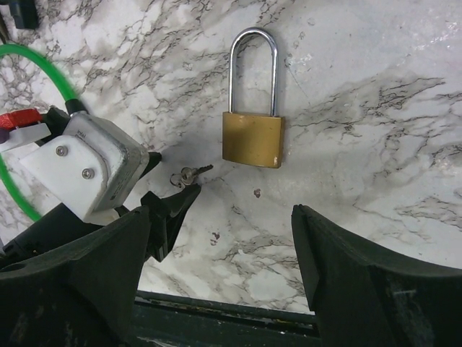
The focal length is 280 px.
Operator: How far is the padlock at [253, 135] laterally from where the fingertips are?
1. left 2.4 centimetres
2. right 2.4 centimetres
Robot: 2
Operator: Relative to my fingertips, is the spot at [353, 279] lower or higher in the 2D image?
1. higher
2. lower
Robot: 2
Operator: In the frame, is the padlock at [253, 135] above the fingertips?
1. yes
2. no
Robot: 1
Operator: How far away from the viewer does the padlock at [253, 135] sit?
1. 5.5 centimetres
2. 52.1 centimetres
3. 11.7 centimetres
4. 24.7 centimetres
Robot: 4
